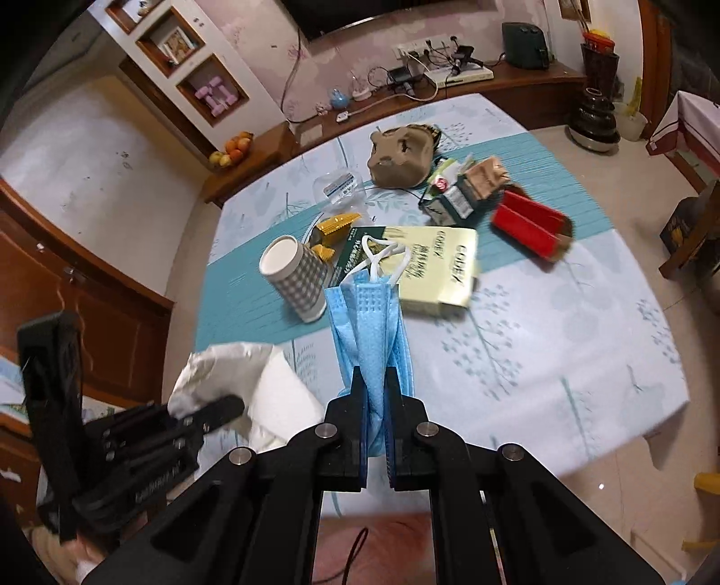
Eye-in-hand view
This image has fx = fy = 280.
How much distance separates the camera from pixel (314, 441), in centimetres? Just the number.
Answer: 7.0
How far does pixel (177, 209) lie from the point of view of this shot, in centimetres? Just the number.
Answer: 223.8
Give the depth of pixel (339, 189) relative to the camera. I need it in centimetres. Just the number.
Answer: 40.8
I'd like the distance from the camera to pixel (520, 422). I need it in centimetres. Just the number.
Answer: 20.9
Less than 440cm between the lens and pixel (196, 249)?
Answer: yep
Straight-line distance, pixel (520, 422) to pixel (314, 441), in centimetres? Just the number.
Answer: 21.7
